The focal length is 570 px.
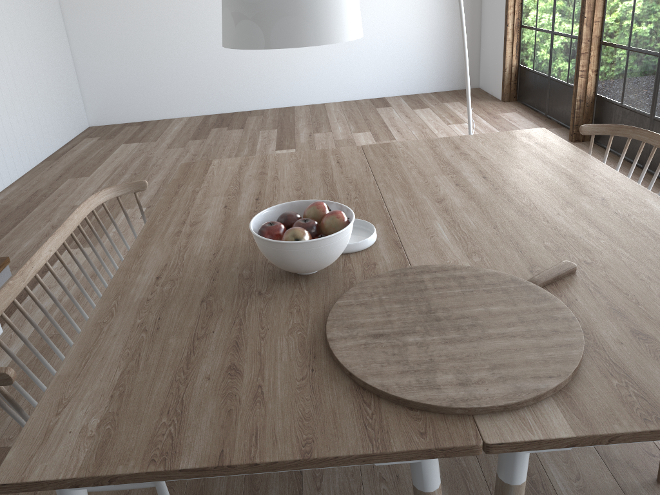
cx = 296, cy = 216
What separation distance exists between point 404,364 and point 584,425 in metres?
0.36

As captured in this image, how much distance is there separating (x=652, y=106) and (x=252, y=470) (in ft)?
13.7

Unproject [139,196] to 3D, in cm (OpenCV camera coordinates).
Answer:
(-134, -18, 484)

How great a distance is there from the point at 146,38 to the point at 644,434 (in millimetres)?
7239

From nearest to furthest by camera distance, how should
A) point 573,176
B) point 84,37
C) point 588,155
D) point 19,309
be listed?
point 19,309
point 573,176
point 588,155
point 84,37

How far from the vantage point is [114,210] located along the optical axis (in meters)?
4.58

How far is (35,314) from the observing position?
317 cm

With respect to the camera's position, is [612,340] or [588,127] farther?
[588,127]

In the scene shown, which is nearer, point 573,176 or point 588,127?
point 573,176

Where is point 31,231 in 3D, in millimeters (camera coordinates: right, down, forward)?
(-2020, 112, 4327)

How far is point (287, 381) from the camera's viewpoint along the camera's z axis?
127cm

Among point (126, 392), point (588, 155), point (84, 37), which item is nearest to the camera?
point (126, 392)

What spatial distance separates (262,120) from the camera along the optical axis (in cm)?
703

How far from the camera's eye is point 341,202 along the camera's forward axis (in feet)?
7.33

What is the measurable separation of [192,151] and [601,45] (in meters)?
3.90

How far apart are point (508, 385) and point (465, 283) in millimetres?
417

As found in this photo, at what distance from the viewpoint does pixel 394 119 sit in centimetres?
642

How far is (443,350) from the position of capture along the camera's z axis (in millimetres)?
1286

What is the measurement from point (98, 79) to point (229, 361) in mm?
6911

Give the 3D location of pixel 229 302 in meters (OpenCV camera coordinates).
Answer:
(-0.19, 0.24, 1.61)

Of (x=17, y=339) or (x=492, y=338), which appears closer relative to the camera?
(x=492, y=338)

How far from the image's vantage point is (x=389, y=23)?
23.7 feet

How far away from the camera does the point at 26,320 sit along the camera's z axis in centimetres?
311
